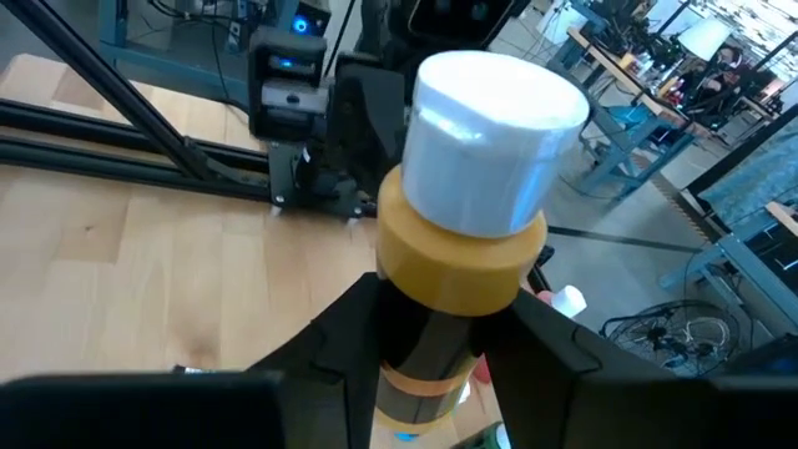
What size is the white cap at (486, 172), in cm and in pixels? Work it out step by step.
True size ≈ 3.4 cm
Opposite edges: (474, 236), (510, 56)
Size in the image = √((510 - 474)² + (236 - 56)²) = 184 px
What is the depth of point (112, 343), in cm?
33.5
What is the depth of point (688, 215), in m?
4.259
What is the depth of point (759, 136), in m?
4.235
